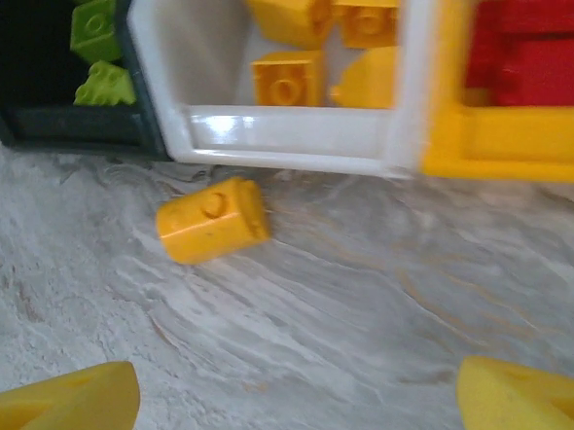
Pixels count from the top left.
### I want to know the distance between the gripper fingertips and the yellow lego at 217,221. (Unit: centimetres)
About 10.3 cm straight-line.

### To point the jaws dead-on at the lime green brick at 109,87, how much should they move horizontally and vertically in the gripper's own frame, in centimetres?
The gripper should go 11.2 cm left and 5.5 cm up.

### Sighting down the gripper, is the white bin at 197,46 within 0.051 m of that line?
No.

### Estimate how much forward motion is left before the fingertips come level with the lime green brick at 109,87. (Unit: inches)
That'd be 6.9 in.

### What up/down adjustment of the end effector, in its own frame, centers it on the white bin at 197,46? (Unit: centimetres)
The TCP, moving up or down in the end effector's frame to center on the white bin at 197,46, needs to go 7.6 cm up.

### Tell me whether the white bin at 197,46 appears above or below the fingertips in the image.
The white bin at 197,46 appears above the fingertips in the image.

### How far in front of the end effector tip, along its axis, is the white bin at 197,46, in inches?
5.6 in forward.

